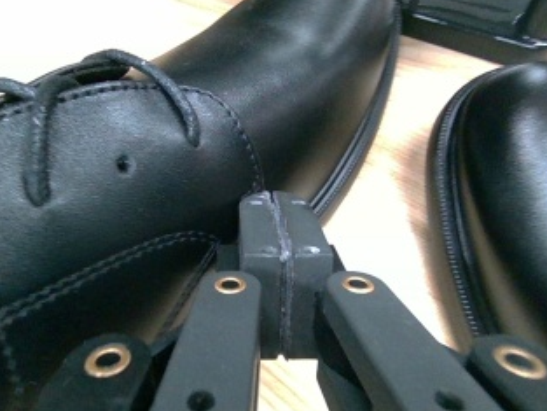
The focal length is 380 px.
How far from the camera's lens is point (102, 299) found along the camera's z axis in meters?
0.072

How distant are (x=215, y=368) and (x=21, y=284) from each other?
1.88 inches

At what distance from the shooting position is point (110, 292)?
7.4cm

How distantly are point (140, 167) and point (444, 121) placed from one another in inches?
4.23

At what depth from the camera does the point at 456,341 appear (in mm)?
137

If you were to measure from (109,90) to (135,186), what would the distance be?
0.023 m

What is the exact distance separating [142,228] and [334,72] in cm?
8.8

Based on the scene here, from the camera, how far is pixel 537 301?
10.4cm

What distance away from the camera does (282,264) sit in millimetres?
78

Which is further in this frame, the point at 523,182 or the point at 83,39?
the point at 83,39

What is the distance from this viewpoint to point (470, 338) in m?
0.135

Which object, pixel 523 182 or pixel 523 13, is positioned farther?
pixel 523 13

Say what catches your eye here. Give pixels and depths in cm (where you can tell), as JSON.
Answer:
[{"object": "lace", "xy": [46, 107]}, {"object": "shoe", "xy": [98, 170], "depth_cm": 8.5}]

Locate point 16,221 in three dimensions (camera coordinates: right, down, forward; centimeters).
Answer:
(-5.3, 0.3, 7.3)

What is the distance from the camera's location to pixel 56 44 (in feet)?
0.769

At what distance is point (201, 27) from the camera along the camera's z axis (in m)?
0.223

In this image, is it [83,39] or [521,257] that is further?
[83,39]

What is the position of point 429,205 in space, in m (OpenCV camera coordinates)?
(0.057, 0.000, 0.145)
